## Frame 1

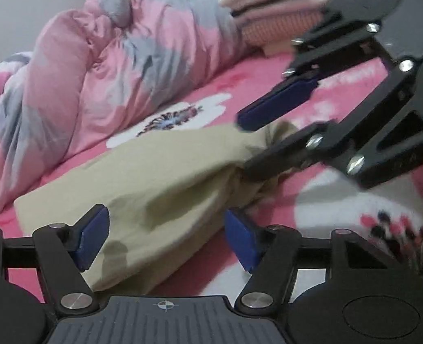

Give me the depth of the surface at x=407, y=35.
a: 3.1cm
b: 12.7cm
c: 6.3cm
b
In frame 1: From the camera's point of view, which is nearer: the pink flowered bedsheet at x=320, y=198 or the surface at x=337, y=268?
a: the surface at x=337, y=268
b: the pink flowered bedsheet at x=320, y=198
a
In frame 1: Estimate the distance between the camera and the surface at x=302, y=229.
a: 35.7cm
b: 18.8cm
b
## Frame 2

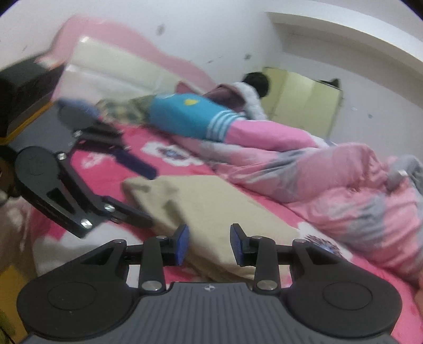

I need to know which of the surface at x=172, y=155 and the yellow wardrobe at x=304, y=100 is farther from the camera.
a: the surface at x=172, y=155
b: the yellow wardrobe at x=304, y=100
b
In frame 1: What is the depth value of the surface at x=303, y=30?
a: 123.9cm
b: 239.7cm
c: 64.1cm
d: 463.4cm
c
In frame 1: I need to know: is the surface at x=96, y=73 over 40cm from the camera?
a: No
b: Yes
b
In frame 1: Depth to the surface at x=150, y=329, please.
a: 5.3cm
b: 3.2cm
a
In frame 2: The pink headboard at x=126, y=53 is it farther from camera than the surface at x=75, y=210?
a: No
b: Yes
b
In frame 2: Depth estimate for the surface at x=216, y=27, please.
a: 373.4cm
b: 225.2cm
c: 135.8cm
c
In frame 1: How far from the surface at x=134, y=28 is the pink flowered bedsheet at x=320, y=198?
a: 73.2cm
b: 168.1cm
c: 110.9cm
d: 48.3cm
a
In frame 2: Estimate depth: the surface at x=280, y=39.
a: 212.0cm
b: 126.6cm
a
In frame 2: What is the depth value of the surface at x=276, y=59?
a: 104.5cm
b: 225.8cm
b
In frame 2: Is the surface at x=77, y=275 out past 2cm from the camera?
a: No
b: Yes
b
